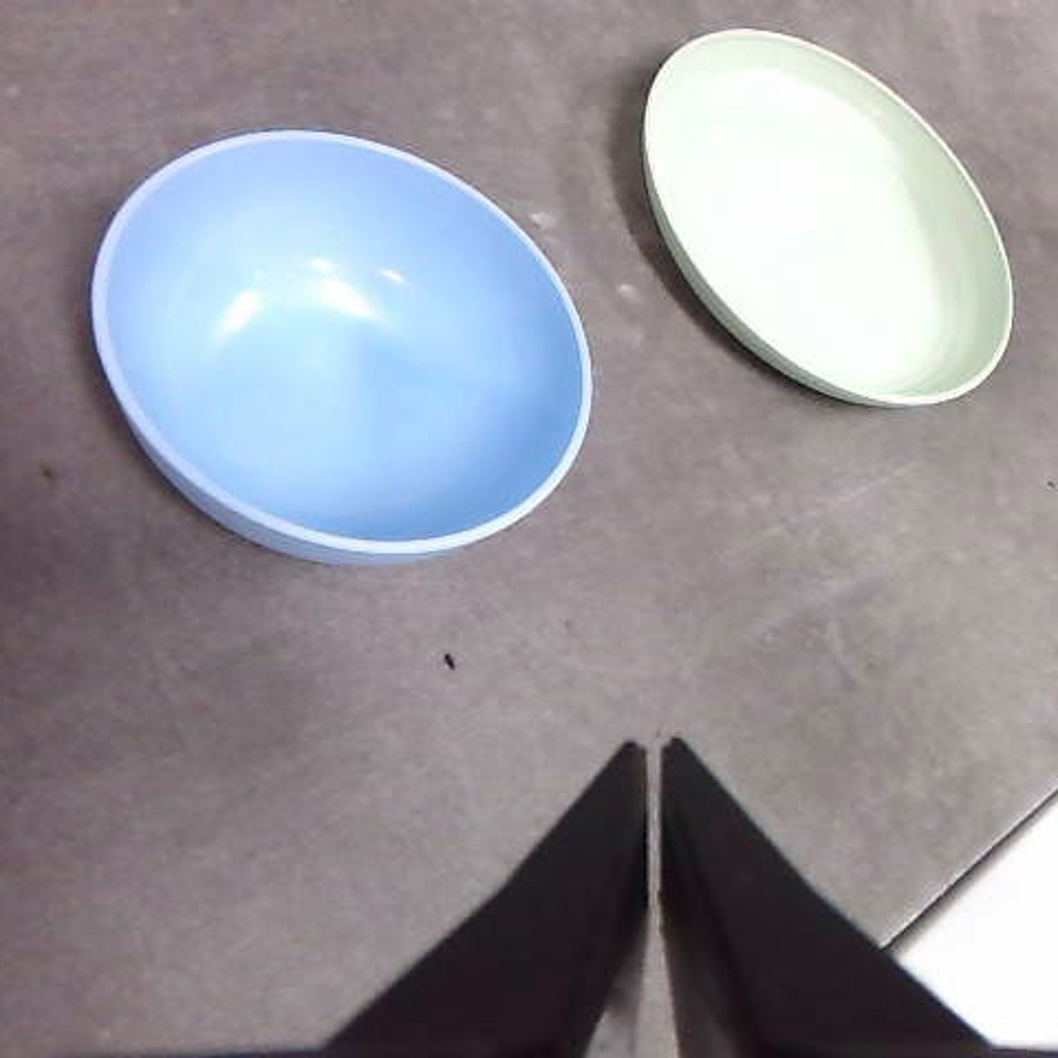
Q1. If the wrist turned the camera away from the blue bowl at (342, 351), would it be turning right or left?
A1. Right.

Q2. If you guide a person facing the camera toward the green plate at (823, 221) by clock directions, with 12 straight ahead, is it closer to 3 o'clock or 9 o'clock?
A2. 9 o'clock.

